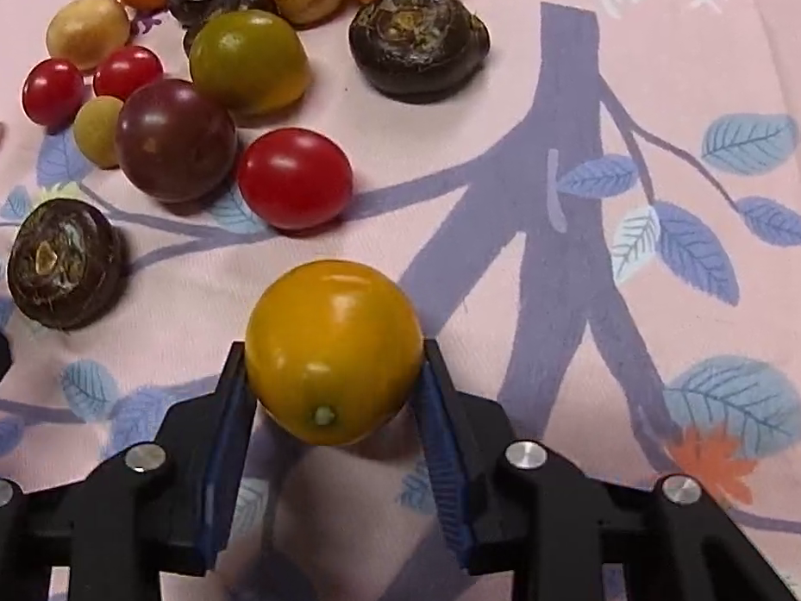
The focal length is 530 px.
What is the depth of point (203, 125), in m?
0.16
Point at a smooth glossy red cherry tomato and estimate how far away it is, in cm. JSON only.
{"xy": [54, 89], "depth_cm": 20.9}
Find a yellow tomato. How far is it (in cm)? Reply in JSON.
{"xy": [333, 338], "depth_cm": 9.5}
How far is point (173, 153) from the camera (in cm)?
15.2
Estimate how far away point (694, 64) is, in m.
0.16
